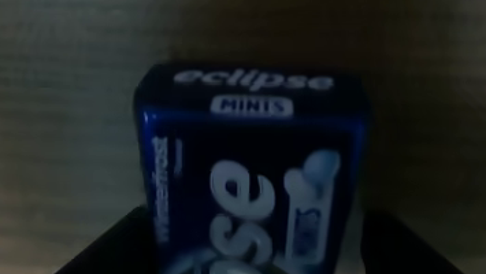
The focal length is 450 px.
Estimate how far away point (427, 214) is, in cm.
10.0
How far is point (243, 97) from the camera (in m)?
0.07
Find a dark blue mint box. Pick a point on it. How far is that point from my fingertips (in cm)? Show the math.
Where the fingertips would meet: pixel (270, 209), depth ≈ 9.9 cm
Dark blue mint box: pixel (249, 162), depth ≈ 6.8 cm
Ahead = object depth - fingertip depth = 6.8 - 9.9 = -3.1 cm
Right of the fingertips ≈ -0.3 cm
Down from the fingertips ≈ -1.7 cm
Straight-line distance = sqrt(ahead^2 + right^2 + down^2) = sqrt((-3.1)^2 + (-0.3)^2 + (-1.7)^2) = 3.5 cm
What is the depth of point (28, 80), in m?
0.09
